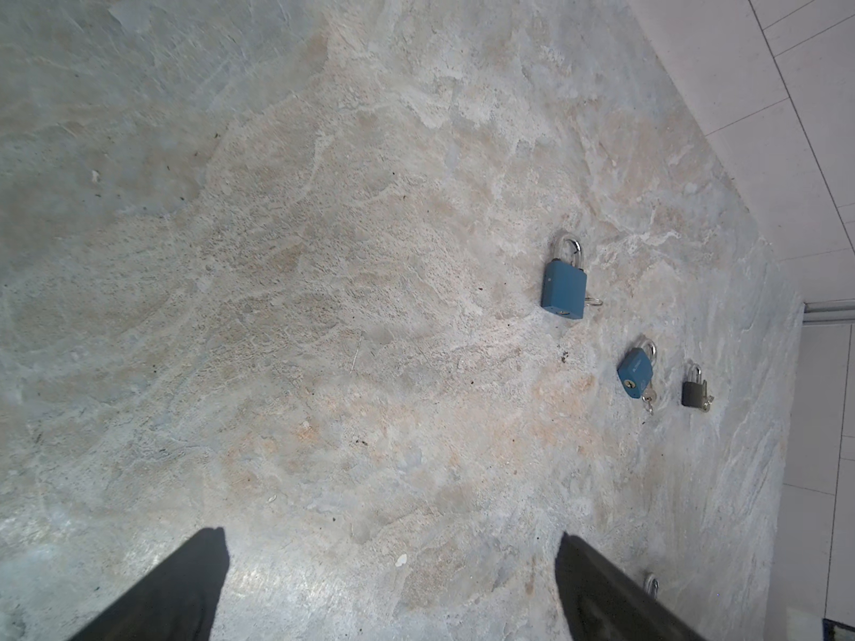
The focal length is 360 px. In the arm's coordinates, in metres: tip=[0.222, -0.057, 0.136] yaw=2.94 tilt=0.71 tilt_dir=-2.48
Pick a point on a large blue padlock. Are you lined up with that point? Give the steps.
Large blue padlock: at (565, 283)
Where the gripper would land if lowered vertically: (277, 448)
Gap right in the picture ~ 0.239 m
Gap up in the picture ~ 0.109 m
Picture right, in the arm's axes = (cos(yaw), sin(yaw)) = (cos(2.94), sin(2.94)) = (-0.980, 0.200)
Picture up, in the arm's axes = (-sin(yaw), cos(yaw)) = (-0.200, -0.980)
Move = gap right * picture right + gap up * picture up = 0.239 * (-0.980, 0.200) + 0.109 * (-0.200, -0.980) = (-0.256, -0.059) m
Target = tip + move = (0.222, -0.057) + (-0.256, -0.059) = (-0.034, -0.116) m
Distance to move = sqrt((-0.256)**2 + (-0.059)**2) = 0.263 m
Lined up (within 0.02 m)? 0.263 >= 0.02, so no
